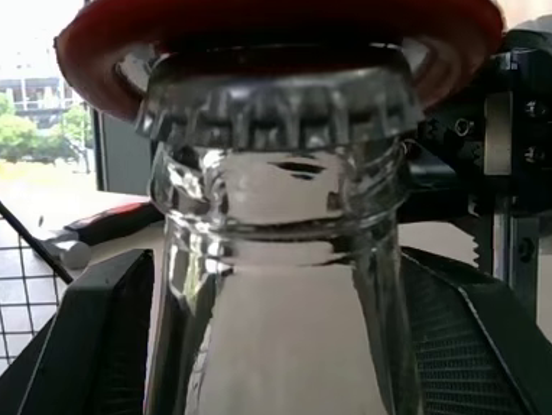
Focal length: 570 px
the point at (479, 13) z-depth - 2.5 inches
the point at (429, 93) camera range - 3.1 inches
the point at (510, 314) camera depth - 2.9 inches
